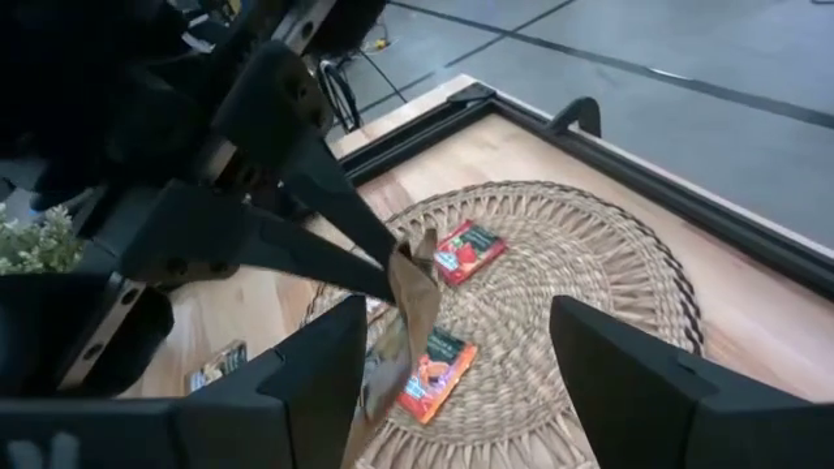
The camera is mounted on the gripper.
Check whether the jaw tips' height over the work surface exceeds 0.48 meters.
no
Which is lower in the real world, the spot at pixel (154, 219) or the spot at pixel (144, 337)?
the spot at pixel (144, 337)
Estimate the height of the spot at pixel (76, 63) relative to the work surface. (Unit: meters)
approx. 0.322 meters
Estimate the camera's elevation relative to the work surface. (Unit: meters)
approx. 0.335 meters
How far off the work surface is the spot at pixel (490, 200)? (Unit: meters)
approx. 0.000 meters
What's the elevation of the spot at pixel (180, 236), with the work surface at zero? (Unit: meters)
approx. 0.282 meters
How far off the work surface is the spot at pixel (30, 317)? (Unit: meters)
approx. 0.279 meters
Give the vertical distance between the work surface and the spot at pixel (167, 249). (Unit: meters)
approx. 0.281 meters
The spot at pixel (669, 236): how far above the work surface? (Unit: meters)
approx. 0.000 meters
